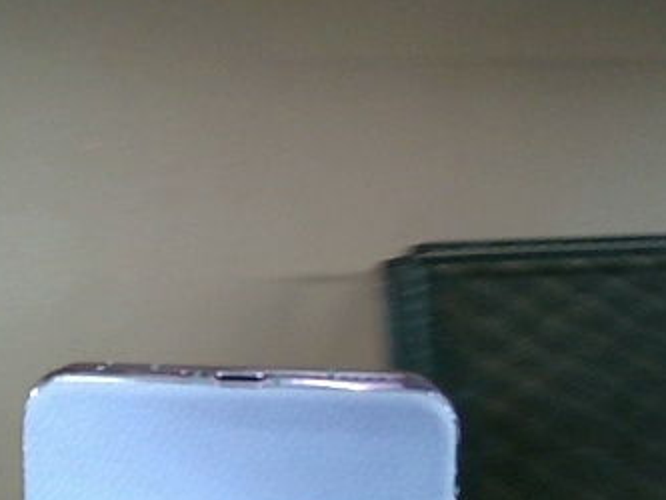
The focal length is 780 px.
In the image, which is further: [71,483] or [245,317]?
[245,317]

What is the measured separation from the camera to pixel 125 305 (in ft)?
1.128

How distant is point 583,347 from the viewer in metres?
0.365

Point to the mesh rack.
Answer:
(655, 411)

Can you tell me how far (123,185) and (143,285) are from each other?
0.153ft

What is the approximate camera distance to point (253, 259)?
353mm

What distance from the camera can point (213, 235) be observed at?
352 mm

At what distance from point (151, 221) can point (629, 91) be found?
0.238 meters

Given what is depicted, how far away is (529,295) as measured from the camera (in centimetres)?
36.4

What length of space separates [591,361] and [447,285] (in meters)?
0.077

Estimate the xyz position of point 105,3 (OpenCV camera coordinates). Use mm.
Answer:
(-107, -115, 359)

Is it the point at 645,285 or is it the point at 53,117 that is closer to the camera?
the point at 53,117

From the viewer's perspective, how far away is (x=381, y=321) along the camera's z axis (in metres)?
0.356

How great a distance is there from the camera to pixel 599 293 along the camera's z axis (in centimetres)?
36.9

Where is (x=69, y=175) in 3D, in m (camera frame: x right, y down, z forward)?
(-0.120, -0.034, 0.348)

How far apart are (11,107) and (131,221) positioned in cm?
7.6

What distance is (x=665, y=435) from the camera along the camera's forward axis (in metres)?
0.366

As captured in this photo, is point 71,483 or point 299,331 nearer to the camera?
point 71,483
